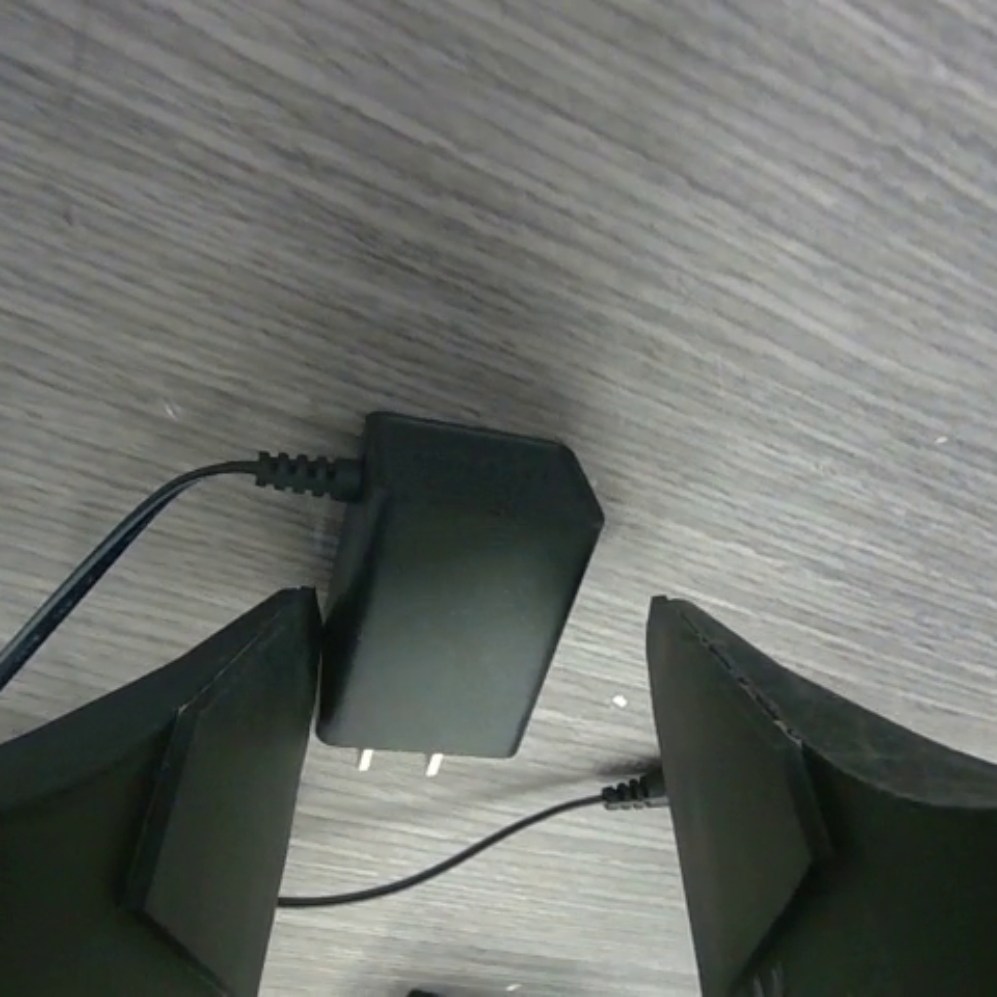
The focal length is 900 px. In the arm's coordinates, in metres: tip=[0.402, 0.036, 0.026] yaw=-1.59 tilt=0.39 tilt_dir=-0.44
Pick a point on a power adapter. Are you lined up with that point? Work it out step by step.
Power adapter: at (457, 590)
Going straight down, the gripper lands at: (477, 610)
Offset right in the image ≈ -0.005 m
Offset up in the image ≈ 0.015 m
Image right, in the arm's axes = (cos(yaw), sin(yaw)) = (cos(-1.59), sin(-1.59)) = (-0.019, -1.000)
Image up, in the arm's axes = (-sin(yaw), cos(yaw)) = (1.000, -0.019)
Move = offset right × image right + offset up × image up = -0.005 × (-0.019, -1.000) + 0.015 × (1.000, -0.019) = (0.015, 0.005) m
Target = tip + move = (0.402, 0.036) + (0.015, 0.005) = (0.417, 0.041) m
Distance to move = √(0.015² + 0.005²) = 0.016 m
Lined up (within 0.02 m)? 0.016 < 0.02, so yes
